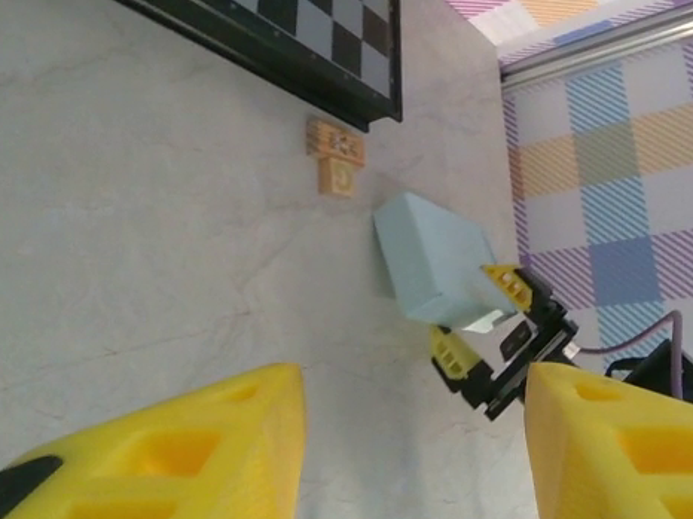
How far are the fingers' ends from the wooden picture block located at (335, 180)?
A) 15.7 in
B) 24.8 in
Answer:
A
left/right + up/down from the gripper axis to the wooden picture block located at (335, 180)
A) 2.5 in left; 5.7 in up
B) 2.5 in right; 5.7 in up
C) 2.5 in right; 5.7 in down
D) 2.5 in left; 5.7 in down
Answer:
D
